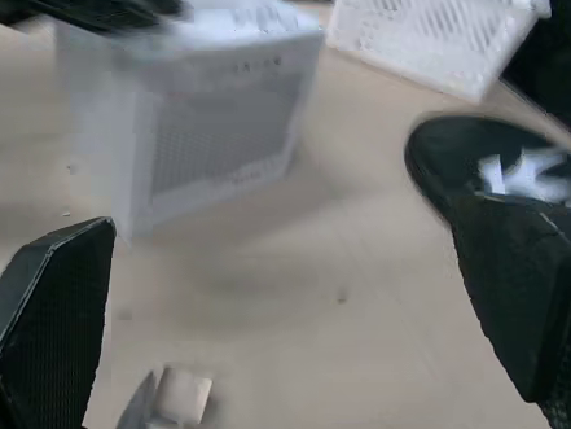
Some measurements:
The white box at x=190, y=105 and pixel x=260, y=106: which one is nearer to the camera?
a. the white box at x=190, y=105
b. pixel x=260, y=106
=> a. the white box at x=190, y=105
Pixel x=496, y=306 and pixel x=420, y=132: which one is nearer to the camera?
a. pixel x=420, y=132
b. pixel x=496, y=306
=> b. pixel x=496, y=306
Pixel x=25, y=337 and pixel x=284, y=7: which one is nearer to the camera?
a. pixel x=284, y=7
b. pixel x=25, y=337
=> b. pixel x=25, y=337
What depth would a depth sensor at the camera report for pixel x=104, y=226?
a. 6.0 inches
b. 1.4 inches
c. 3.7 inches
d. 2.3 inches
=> c. 3.7 inches
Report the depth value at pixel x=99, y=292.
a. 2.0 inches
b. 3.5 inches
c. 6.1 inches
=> b. 3.5 inches
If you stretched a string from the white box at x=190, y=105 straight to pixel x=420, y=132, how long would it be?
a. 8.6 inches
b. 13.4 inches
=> b. 13.4 inches
